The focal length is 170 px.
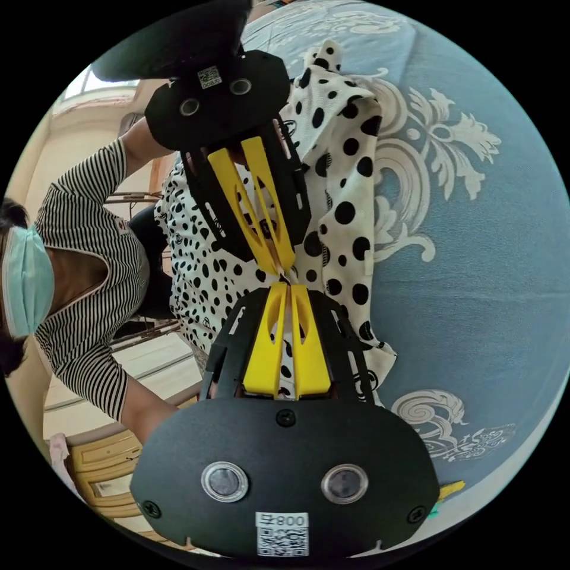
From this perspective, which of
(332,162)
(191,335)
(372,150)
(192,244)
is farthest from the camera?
(191,335)

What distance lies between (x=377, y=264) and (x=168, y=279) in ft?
3.19

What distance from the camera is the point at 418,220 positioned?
15.5 cm

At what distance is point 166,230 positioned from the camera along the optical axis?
617 mm

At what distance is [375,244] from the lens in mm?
192

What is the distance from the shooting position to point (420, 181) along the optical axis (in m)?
0.14

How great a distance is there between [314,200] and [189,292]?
547mm

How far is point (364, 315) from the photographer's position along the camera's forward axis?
0.21 m

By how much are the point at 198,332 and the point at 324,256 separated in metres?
0.56

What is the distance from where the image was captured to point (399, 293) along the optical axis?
0.620 ft

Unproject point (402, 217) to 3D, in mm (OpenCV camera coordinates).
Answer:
(144, -89, 166)

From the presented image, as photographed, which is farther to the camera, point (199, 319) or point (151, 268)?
point (151, 268)

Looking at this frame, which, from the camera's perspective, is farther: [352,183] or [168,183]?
[168,183]

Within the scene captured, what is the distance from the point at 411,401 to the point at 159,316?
105.1 centimetres

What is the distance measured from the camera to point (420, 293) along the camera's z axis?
0.17 meters

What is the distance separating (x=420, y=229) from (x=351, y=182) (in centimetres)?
10.4

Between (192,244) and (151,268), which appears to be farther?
(151,268)

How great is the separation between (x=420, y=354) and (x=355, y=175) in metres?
0.26

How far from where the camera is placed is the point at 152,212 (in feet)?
2.02

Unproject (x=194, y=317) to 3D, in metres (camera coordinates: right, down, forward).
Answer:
(-0.343, 0.103, 0.565)

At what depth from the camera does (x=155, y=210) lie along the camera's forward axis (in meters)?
0.58

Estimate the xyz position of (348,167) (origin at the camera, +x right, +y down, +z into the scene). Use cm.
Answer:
(8.1, -15.9, 17.5)

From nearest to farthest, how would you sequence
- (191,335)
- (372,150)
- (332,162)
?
(372,150) < (332,162) < (191,335)
